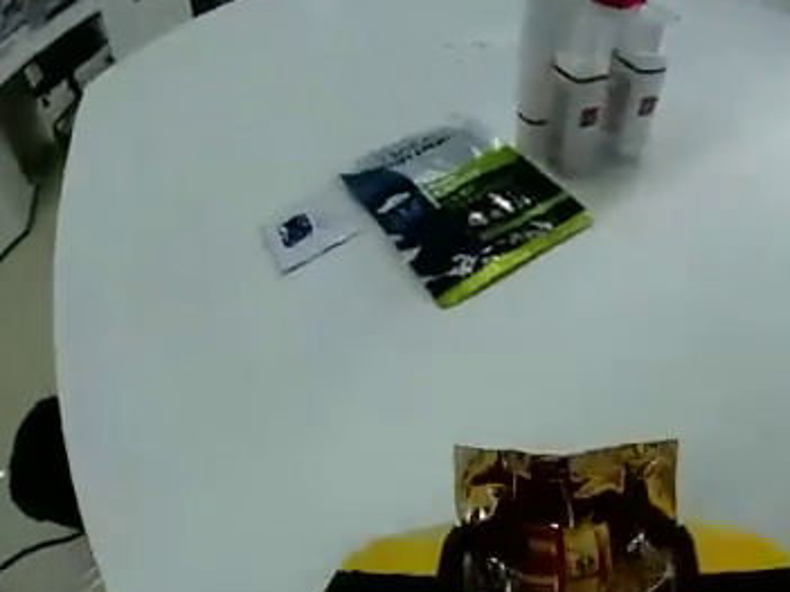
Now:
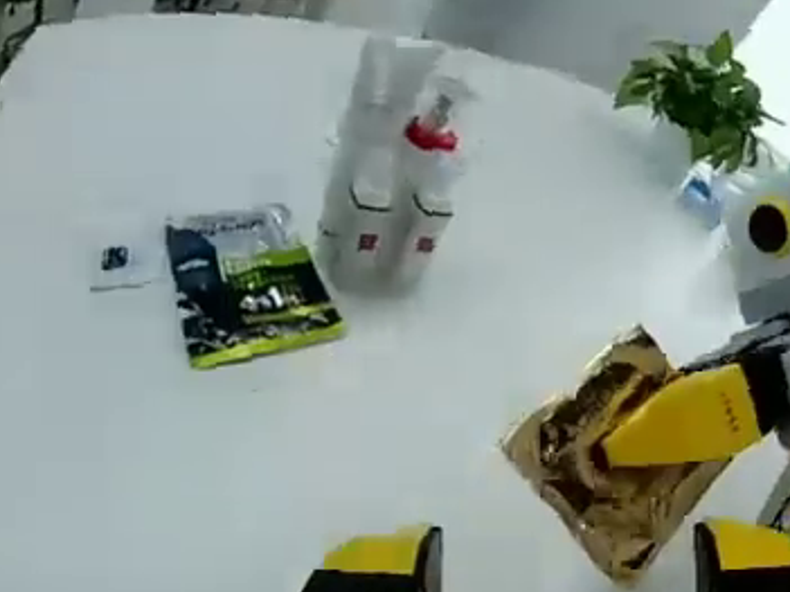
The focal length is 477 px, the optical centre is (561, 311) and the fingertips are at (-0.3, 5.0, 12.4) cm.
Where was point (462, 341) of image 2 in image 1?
[709, 197]
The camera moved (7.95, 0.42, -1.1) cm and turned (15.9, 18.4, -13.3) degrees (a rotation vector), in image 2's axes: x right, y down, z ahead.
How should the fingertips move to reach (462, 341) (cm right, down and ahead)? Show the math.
Match in image 1: (709, 197)
Lens distortion: too large to triangulate
Depth ≈ 37.5 cm
Right of the camera ≈ -8.0 cm
Down from the camera ≈ 2.3 cm
Offset = (right, down, depth) − fingertips = (-8.0, 2.3, 37.5) − (-0.3, 5.0, 12.4) = (-7.7, -2.7, 25.1) cm
If I closed now, would that point be between the fingertips? no
